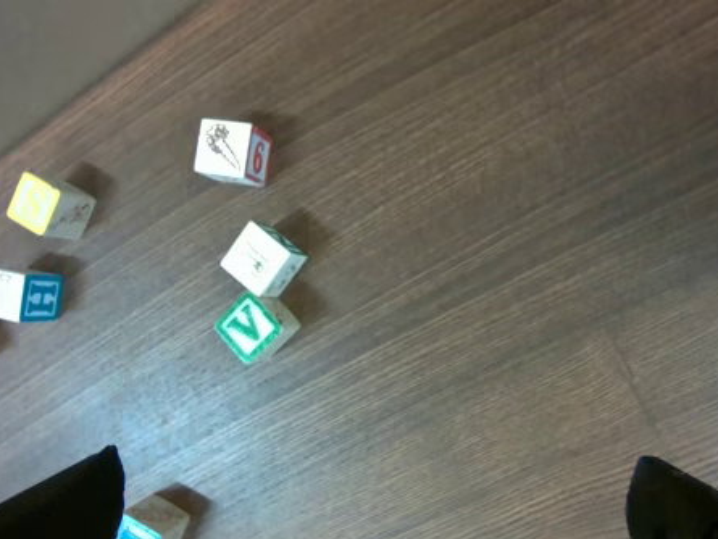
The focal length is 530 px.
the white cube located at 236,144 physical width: 1.5 inches
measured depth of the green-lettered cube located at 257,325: 11.0 inches
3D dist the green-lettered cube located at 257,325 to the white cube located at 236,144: 3.8 inches
